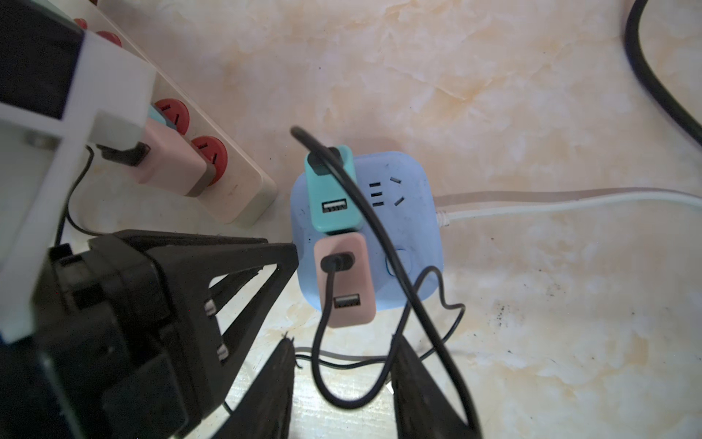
Centering the tool tip on the blue power strip at column 391, row 177 calls for a sideways translation of 3.2 centimeters right.
Centering the tool tip on the teal adapter at column 335, row 212 calls for a sideways translation of 0.5 centimeters left.
Depth-wise, along the approach, the blue power strip at column 391, row 177 lies in front of the fingers by 9.8 centimeters.
To be level with the teal adapter at column 335, row 212, the gripper must still advance 4.7 centimeters.
